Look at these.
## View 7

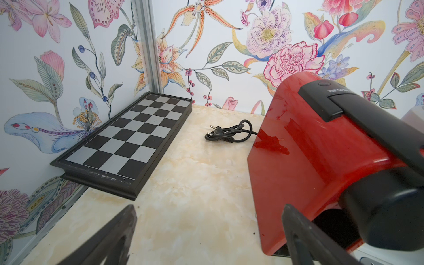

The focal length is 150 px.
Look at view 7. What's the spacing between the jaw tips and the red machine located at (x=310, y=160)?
The distance separating the red machine located at (x=310, y=160) from the fingertips is 11.8 centimetres.
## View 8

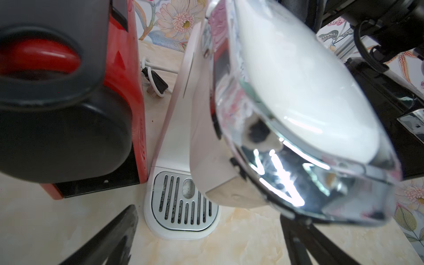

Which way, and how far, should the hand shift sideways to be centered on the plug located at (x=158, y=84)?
The sideways correction needed to align the end effector with the plug located at (x=158, y=84) is 11.0 centimetres left.
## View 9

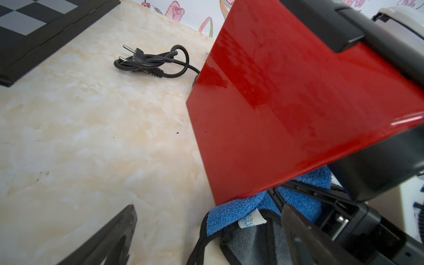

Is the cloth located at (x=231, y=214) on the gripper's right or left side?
For alignment with the cloth located at (x=231, y=214), the direction of travel is right.
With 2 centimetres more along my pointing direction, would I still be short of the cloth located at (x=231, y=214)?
Yes.
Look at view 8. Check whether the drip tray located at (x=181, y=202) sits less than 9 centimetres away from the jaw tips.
No.
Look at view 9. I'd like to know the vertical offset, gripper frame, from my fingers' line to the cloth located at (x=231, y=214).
In the eye-in-hand camera, the up/down gap between the gripper's aim and the cloth located at (x=231, y=214) is 5.2 centimetres down.
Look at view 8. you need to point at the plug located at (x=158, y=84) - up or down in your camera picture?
To aim directly at the plug located at (x=158, y=84), the end effector must shift, in its own camera frame, up.
